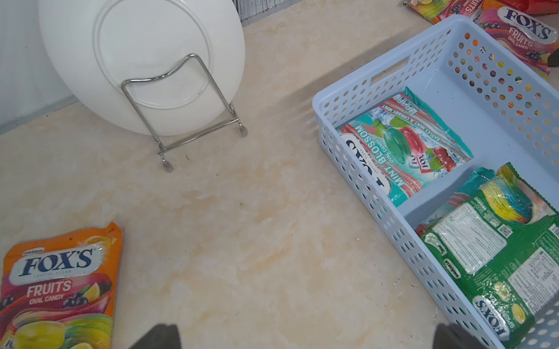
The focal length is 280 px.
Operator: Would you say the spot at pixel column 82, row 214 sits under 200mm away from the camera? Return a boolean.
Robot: False
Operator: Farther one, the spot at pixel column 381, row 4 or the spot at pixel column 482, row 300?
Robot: spot at pixel column 381, row 4
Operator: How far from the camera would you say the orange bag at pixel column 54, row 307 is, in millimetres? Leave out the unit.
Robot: 316
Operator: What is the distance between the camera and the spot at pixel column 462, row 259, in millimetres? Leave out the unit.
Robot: 276
